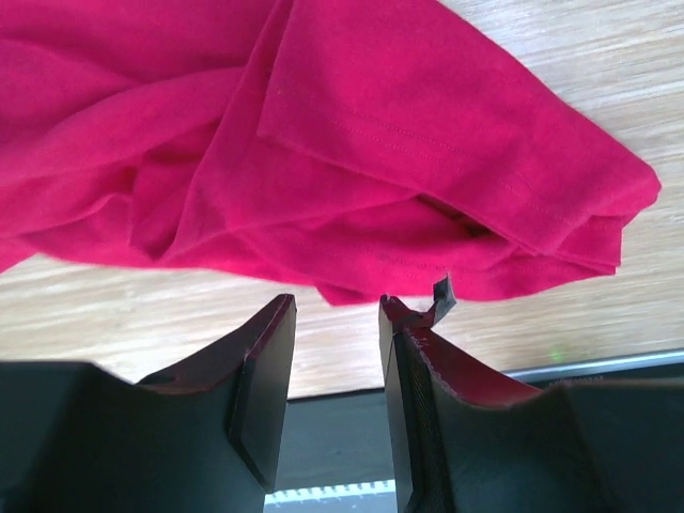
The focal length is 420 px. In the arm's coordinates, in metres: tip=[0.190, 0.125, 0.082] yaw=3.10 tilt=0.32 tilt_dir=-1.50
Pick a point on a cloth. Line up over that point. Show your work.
Cloth: pixel (357, 150)
Going straight down, the gripper lands at: (341, 247)
Error right in the picture ≈ 0.006 m
Error up in the picture ≈ 0.042 m
Picture right, in the arm's axes = (cos(yaw), sin(yaw)) = (cos(3.10), sin(3.10)) = (-0.999, 0.042)
Picture up, in the arm's axes = (-sin(yaw), cos(yaw)) = (-0.042, -0.999)
Move = error right × picture right + error up × picture up = 0.006 × (-0.999, 0.042) + 0.042 × (-0.042, -0.999) = (-0.008, -0.042) m
Target = tip + move = (0.190, 0.125) + (-0.008, -0.042) = (0.182, 0.083) m
Distance to move = √((-0.008)² + (-0.042)²) = 0.043 m
Lined up already (within 0.02 m)? 0.043 ≥ 0.02, so no
